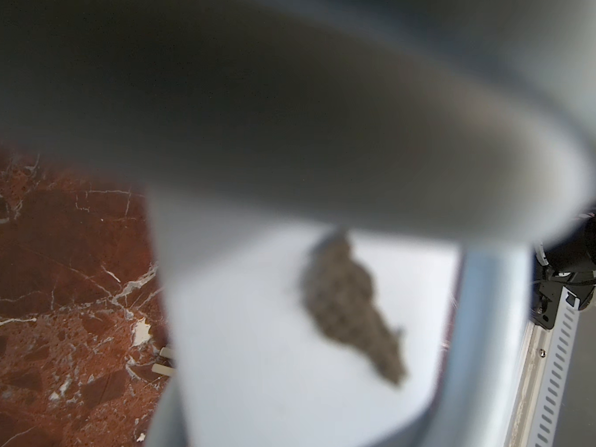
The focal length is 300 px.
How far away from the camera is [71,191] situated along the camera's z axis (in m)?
0.275

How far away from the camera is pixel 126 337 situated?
0.853ft

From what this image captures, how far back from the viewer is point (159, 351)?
0.264m

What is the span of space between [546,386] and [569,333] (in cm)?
8.3

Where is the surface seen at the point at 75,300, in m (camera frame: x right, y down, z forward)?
(-0.187, 0.061, 0.257)

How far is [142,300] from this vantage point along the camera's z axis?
26.9 cm

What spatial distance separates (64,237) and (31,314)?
0.062m

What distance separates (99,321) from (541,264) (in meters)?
0.519

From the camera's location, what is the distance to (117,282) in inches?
10.54

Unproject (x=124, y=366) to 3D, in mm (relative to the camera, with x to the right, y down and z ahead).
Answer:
(-147, 114, 255)

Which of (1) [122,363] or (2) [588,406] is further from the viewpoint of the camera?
(2) [588,406]

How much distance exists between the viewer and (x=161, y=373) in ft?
0.853

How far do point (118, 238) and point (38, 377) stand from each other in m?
0.115

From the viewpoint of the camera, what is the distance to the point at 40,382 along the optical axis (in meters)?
0.239

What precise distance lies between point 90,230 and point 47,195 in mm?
45

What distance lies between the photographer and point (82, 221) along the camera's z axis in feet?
0.891

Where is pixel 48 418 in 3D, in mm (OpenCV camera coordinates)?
(-193, 142, 235)

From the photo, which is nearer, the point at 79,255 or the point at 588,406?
the point at 79,255

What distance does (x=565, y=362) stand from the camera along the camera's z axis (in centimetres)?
37.6
